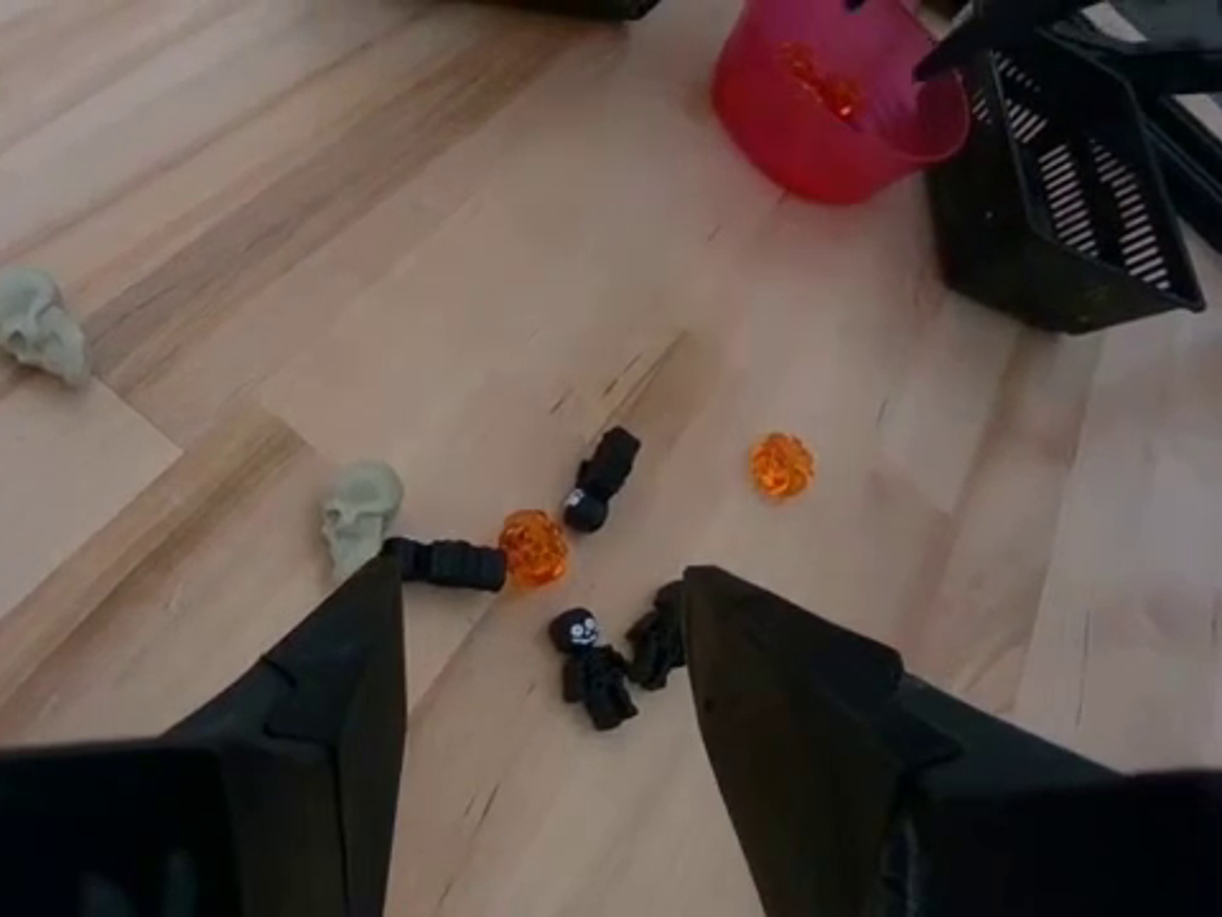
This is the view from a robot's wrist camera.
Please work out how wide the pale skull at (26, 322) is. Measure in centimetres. About 1.8 centimeters
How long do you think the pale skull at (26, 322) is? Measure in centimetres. About 2.9 centimeters
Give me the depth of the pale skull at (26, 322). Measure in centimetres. About 20.6 centimeters
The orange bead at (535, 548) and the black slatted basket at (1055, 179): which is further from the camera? The black slatted basket
